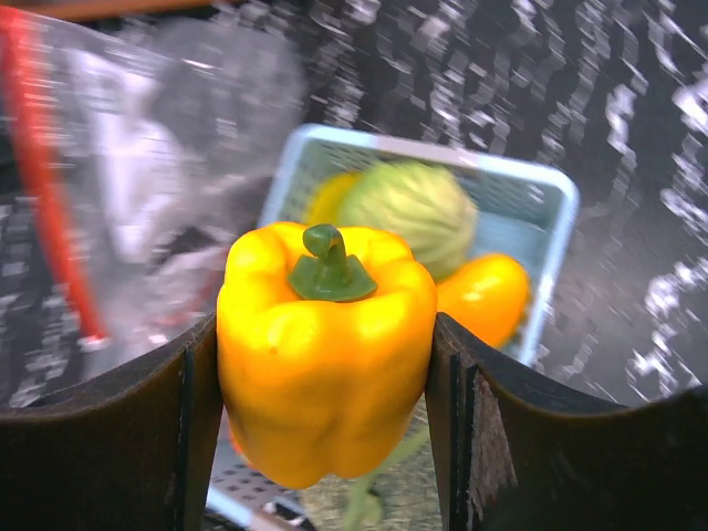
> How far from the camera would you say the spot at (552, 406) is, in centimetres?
6.6 cm.
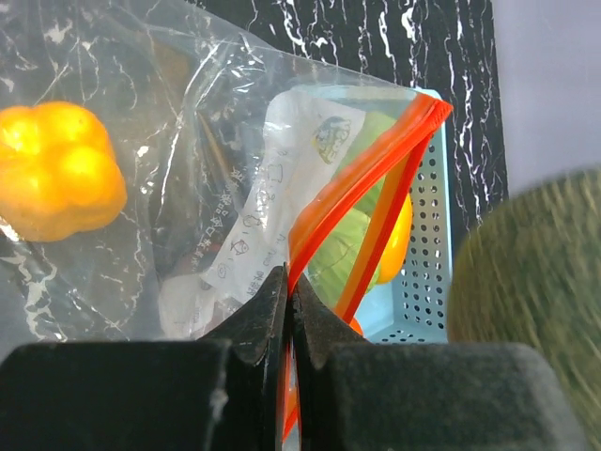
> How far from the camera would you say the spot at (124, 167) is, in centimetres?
28.2 cm.
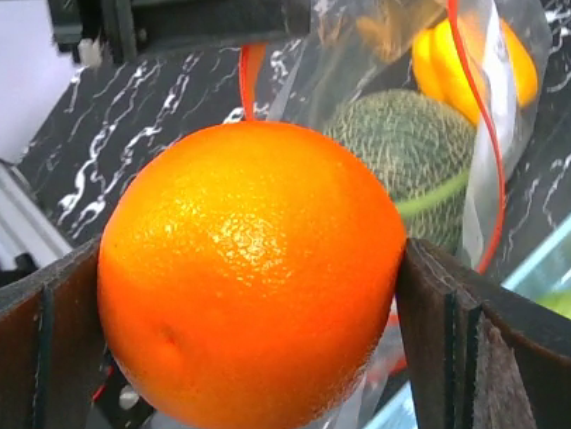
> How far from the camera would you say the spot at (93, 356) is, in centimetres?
12.3 cm.
